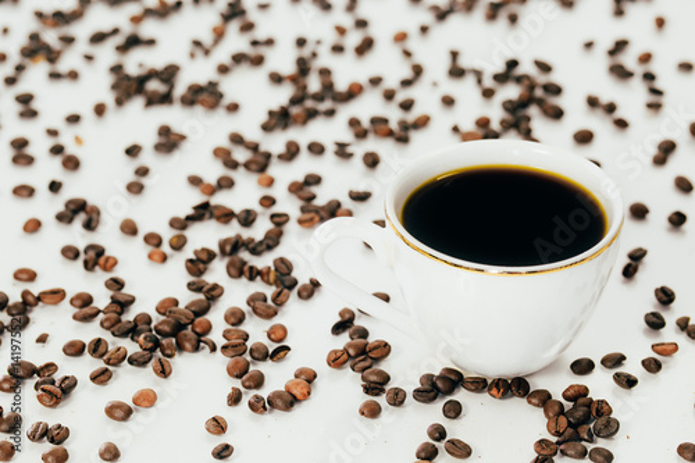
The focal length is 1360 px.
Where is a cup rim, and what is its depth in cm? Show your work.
Location: (508, 269)
Endpoints: (385, 207), (622, 216)
Apparent size = √((622 - 385)² + (216 - 207)²) = 237 px
True size ≈ 8.2 cm
Distance from the camera = focal length × true size / apparent size = 1360 × 8.2 / 237 = 47.1 cm
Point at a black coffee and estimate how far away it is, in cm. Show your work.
Location: (505, 216)
Endpoints: (403, 210), (605, 221)
Apparent size = √((605 - 403)² + (221 - 210)²) = 202 px
True size ≈ 7.4 cm
Distance from the camera = focal length × true size / apparent size = 1360 × 7.4 / 202 = 49.8 cm
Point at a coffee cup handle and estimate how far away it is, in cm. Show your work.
Location: (348, 287)
Endpoints: (327, 221), (409, 334)
Apparent size = √((409 - 327)² + (334 - 221)²) = 140 px
True size ≈ 5.1 cm
Distance from the camera = focal length × true size / apparent size = 1360 × 5.1 / 140 = 49.5 cm
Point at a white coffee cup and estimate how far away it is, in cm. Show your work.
Location: (478, 291)
Endpoints: (312, 266), (609, 271)
Apparent size = √((609 - 312)² + (271 - 266)²) = 297 px
True size ≈ 10.5 cm
Distance from the camera = focal length × true size / apparent size = 1360 × 10.5 / 297 = 48.1 cm
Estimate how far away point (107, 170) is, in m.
0.666
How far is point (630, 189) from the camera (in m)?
0.625
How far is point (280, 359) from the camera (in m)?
0.535
